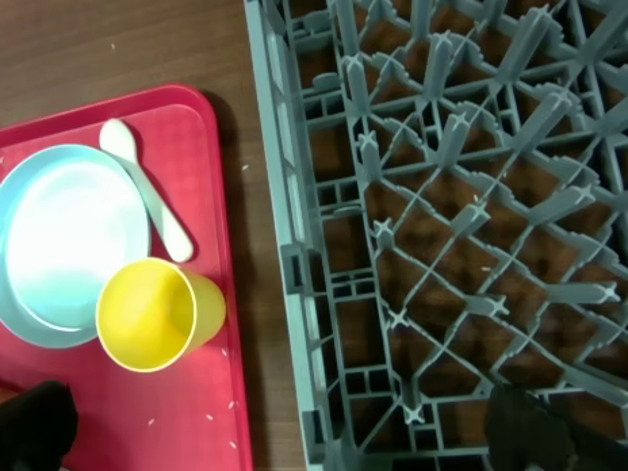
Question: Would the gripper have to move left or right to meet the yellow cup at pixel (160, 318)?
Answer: left

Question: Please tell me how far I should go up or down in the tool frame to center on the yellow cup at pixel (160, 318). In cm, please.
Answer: 13 down

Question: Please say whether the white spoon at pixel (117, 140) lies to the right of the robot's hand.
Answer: no

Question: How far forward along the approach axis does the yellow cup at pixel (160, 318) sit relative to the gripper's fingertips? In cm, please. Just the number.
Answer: 23

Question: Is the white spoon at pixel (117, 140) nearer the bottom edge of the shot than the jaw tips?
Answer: no

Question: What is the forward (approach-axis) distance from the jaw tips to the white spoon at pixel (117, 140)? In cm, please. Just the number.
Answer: 33

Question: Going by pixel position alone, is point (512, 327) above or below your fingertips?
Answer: above

